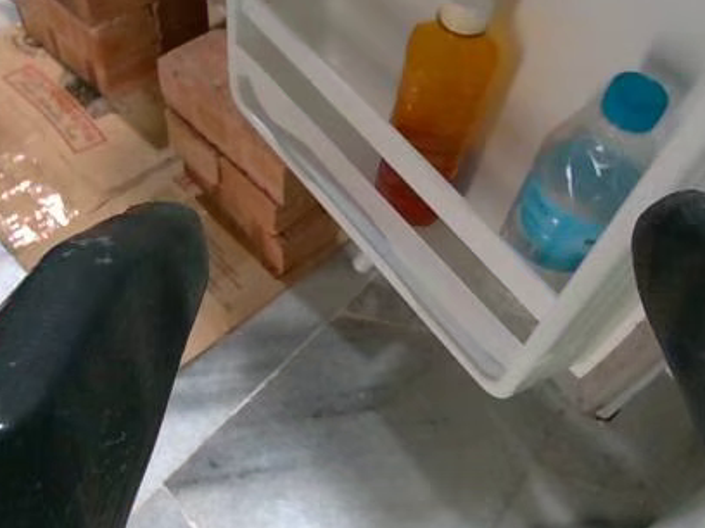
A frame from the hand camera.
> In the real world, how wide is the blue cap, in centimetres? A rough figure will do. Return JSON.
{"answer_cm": 3}
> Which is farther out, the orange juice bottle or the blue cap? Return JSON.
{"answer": "orange juice bottle"}
